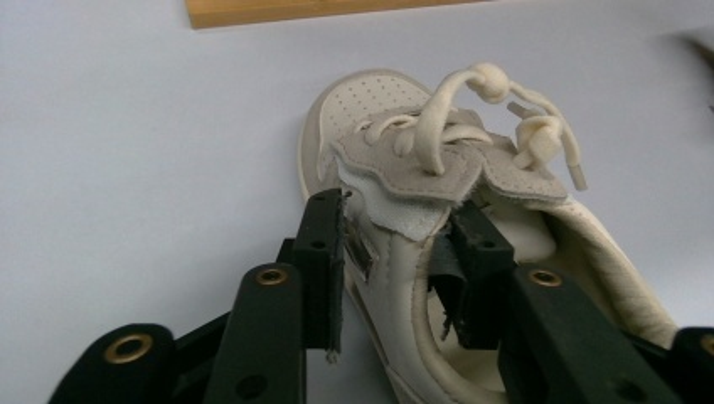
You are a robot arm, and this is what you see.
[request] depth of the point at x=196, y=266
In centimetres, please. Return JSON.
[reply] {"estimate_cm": 14.0}
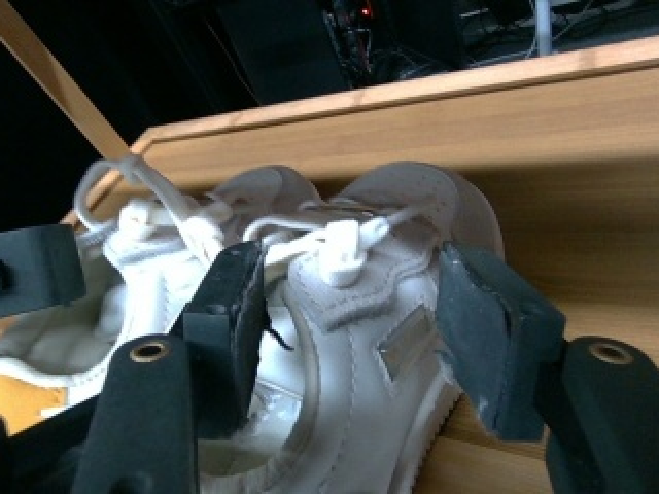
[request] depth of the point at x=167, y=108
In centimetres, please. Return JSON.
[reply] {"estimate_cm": 145.2}
